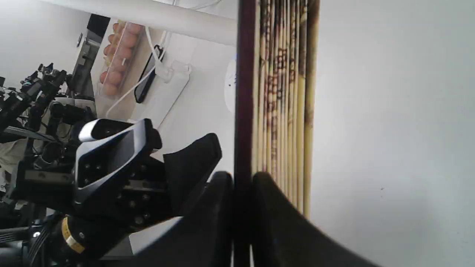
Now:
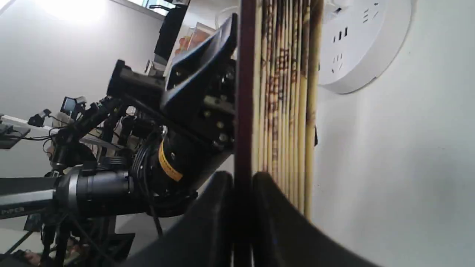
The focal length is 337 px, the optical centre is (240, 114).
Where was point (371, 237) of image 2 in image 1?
hidden
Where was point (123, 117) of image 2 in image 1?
[52, 103]
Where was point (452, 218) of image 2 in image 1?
hidden
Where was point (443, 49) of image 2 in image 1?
[326, 102]
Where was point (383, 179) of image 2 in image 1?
hidden
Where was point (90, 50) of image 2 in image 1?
[13, 23]
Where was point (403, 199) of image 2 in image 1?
hidden
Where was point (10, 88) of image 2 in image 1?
out of view
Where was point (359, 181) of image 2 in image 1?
hidden
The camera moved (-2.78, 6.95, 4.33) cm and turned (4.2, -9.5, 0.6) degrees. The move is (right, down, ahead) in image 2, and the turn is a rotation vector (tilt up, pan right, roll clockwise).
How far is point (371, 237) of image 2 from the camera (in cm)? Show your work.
Match in image 1: hidden, so can't triangulate
Depth by eye ≈ 30.9 cm
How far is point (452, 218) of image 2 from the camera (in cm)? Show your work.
Match in image 1: hidden, so can't triangulate
Depth by eye ≈ 24.8 cm
